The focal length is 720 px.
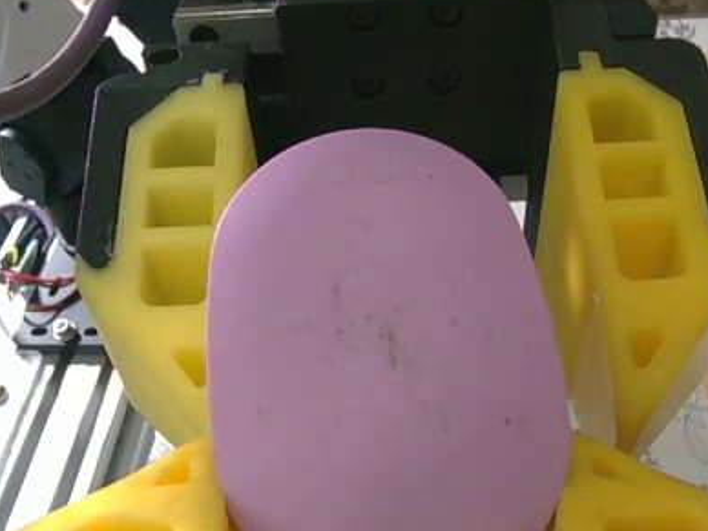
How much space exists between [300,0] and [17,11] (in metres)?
0.280

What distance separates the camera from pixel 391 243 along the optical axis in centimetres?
8.7

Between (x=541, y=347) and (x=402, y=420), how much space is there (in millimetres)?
18

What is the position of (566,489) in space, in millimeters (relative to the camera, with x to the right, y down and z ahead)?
(23, 24, 77)

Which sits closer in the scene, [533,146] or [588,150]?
[588,150]

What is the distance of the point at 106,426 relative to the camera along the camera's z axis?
41.6cm

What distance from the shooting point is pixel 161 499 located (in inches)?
3.09

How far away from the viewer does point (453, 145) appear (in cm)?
15.4

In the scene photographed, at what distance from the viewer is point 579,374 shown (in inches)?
4.53

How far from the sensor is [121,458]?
1.321 feet

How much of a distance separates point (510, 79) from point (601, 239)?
52 mm

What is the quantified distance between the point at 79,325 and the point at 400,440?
418mm

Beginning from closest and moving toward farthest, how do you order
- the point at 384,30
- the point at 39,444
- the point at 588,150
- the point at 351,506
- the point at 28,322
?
1. the point at 351,506
2. the point at 588,150
3. the point at 384,30
4. the point at 39,444
5. the point at 28,322

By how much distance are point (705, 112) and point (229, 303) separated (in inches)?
3.21

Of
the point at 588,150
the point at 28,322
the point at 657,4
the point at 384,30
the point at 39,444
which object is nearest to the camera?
the point at 588,150

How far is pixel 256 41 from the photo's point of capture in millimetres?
144

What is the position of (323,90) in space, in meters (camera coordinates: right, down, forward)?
(-0.006, -0.036, 0.145)

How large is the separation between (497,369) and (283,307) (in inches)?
0.99

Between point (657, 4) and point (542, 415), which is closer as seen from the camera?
point (542, 415)

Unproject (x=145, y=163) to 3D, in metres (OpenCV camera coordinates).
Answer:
(-0.034, -0.017, 0.115)

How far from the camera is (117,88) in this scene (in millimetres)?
122

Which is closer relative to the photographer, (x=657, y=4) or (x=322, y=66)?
(x=322, y=66)

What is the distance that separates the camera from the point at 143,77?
125mm
